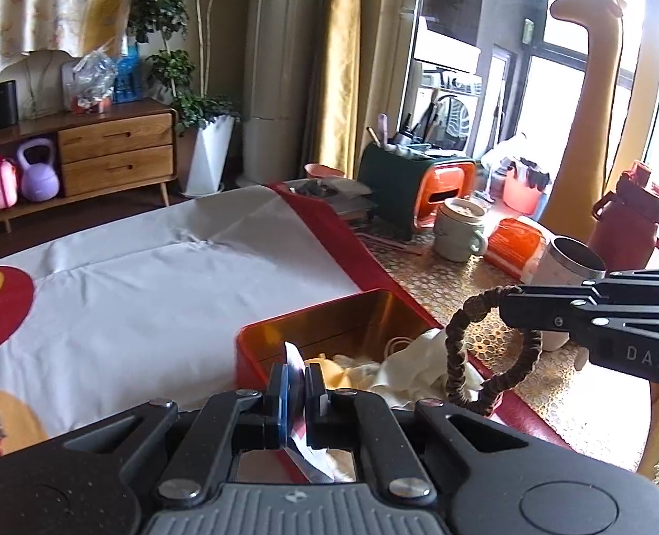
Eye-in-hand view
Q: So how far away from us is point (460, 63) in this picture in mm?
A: Somewhere near 1920 mm.
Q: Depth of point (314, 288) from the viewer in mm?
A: Its depth is about 499 mm.
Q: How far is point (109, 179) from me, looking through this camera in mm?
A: Somewhere near 1409 mm.
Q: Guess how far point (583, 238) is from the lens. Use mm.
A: Looks like 945 mm.
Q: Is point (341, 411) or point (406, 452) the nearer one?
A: Point (406, 452) is nearer the lens.
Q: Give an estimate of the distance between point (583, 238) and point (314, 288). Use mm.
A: Around 873 mm, point to point.
